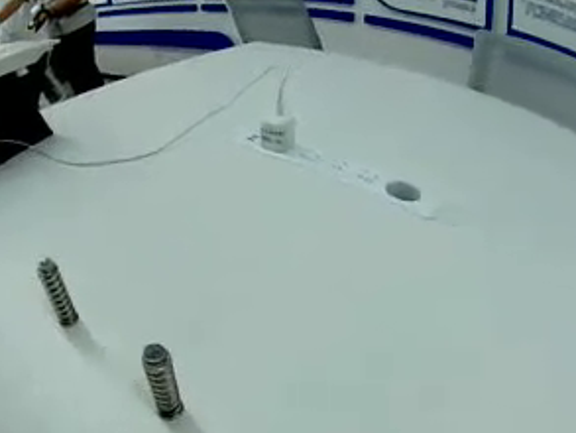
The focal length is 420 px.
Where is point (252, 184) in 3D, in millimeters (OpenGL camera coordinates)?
(-37, 35, -446)

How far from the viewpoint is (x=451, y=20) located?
70.50 inches

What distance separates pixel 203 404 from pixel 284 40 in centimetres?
162.7

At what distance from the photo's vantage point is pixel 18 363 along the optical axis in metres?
0.232

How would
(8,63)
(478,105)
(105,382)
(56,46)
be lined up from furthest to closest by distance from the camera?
(56,46) → (8,63) → (478,105) → (105,382)

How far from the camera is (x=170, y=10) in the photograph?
2.863 meters

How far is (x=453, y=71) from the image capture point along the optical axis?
1923 mm

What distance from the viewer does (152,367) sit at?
0.186 meters

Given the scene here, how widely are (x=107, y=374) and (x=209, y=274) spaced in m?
0.117

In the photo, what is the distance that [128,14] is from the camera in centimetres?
313.8

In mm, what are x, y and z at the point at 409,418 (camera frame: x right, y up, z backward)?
(81, -117, -226)

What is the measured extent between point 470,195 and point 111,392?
42.0cm

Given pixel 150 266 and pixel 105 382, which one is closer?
pixel 105 382

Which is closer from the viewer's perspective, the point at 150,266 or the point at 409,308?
the point at 409,308

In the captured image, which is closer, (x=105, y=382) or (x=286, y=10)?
(x=105, y=382)

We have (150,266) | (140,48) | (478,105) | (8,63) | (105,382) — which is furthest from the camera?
(140,48)

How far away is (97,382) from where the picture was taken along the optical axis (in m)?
0.229

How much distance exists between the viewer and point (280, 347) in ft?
0.876

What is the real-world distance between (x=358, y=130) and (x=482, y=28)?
1627 millimetres

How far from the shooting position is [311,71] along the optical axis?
0.870 metres

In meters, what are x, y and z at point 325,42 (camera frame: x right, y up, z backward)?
(0.264, 1.017, -2.294)

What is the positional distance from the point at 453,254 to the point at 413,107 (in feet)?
1.369

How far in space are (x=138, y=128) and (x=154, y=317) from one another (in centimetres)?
39.3
